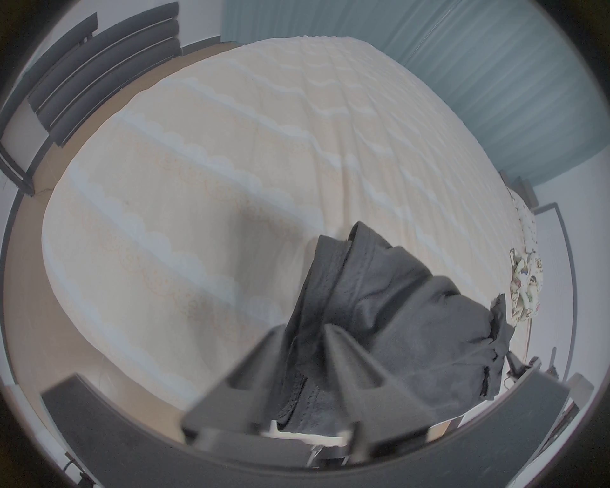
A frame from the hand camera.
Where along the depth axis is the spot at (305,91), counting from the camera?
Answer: About 17.5 cm.
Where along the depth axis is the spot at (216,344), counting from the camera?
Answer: About 8.7 cm.
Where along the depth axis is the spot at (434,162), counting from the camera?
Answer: About 22.8 cm.
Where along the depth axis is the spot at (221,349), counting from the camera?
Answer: About 8.8 cm.
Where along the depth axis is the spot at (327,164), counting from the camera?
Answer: About 14.9 cm.
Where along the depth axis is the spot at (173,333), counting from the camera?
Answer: About 8.0 cm.
